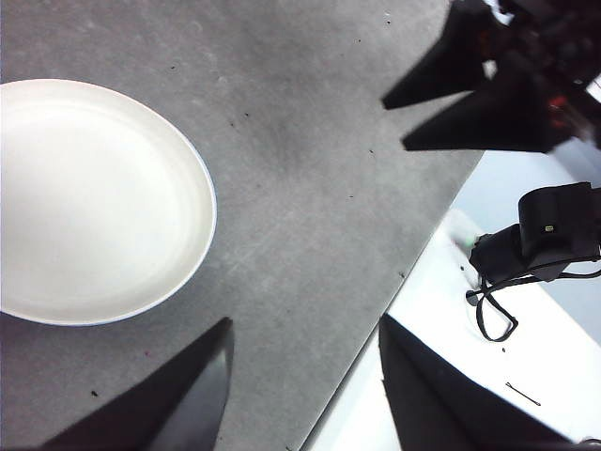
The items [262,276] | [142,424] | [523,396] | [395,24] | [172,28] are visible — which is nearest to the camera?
[142,424]

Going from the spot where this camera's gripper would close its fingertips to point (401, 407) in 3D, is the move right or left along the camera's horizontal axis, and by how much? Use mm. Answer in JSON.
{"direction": "right", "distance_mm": 21}

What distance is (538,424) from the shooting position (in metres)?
0.071

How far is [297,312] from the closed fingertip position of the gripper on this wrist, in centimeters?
28.3

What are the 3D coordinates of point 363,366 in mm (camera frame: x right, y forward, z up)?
(55, 415, -137)

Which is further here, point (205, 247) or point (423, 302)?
point (423, 302)

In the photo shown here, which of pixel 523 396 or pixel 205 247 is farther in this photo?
pixel 523 396

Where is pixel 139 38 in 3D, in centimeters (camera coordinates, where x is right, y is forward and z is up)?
(-17.0, 43.3, 19.0)

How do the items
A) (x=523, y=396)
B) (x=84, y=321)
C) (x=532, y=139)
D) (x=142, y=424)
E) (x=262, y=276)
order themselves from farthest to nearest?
(x=523, y=396)
(x=262, y=276)
(x=84, y=321)
(x=532, y=139)
(x=142, y=424)

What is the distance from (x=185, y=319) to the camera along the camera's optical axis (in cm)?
35.1

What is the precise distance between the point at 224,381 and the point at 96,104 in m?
0.324

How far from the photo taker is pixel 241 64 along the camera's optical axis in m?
0.484

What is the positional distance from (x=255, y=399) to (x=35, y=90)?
0.299 metres

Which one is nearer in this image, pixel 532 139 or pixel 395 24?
pixel 532 139

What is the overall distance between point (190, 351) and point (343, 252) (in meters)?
0.361

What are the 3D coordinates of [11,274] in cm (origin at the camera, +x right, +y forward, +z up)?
(-20.8, 30.1, -3.4)

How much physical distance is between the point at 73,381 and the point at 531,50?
0.357 meters

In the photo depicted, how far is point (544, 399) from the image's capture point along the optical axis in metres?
0.509

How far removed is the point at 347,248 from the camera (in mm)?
459

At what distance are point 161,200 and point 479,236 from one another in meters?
0.405

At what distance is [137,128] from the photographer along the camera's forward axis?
0.383 m

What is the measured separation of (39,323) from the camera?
302 mm

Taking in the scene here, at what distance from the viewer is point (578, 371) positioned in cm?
55.8

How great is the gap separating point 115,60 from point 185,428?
16.20 inches

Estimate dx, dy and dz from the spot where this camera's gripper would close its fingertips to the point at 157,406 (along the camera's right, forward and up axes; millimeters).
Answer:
(-28, -46, -3)

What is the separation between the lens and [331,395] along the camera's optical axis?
387 millimetres

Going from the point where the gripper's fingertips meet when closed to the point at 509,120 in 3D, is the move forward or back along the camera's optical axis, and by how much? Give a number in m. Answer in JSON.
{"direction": "forward", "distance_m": 0.118}
